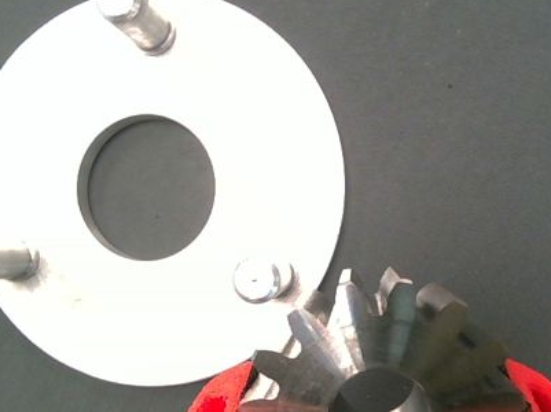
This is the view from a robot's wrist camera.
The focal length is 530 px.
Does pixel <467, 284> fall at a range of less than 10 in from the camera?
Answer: Yes
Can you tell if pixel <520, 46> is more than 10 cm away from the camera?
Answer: Yes
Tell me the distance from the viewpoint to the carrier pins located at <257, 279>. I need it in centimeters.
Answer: ~15.1 cm
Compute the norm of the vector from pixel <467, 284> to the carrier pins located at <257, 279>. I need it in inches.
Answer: ~2.8 in
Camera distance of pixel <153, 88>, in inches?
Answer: ~7.3 in
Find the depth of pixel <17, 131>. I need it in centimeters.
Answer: ~19.4 cm
